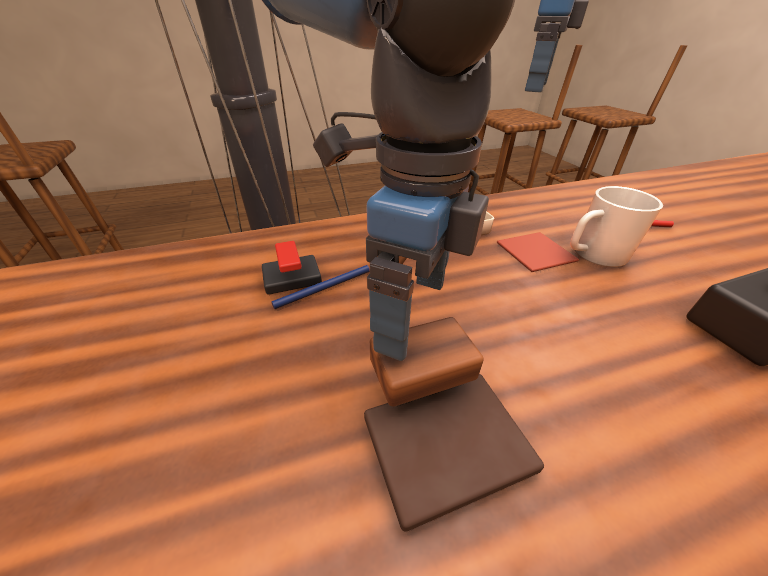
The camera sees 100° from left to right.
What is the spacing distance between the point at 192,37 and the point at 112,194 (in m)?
1.52

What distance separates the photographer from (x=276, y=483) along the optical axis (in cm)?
27.4

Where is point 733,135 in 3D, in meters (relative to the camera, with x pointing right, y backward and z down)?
(2.594, -2.419, -1.132)

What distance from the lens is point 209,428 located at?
0.31 meters

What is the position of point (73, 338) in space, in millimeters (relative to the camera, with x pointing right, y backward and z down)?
(-376, -395, 61)

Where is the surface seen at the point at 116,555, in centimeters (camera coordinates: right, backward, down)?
(-19.4, -23.6, 19.4)

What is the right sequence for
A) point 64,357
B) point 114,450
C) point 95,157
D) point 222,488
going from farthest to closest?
point 95,157 > point 64,357 > point 114,450 > point 222,488

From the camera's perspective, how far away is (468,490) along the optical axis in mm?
256

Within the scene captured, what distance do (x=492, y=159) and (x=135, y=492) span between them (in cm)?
419.5

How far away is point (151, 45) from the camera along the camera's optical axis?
8.340ft

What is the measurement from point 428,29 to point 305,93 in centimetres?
348.1

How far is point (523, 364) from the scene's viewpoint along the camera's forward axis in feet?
1.22

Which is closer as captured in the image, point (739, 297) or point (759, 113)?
point (739, 297)

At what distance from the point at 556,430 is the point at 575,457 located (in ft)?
0.09

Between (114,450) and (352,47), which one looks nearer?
(114,450)

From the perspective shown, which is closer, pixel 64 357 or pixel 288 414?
pixel 288 414

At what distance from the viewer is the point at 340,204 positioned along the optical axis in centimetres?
284.0

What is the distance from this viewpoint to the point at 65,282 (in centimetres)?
47.8

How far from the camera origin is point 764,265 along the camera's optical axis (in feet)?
1.75

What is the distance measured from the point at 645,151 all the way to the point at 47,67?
495.4 cm

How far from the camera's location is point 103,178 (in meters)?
2.95

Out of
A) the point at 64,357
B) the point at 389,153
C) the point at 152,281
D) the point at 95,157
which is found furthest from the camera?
the point at 95,157

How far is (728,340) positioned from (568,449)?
27.4 centimetres
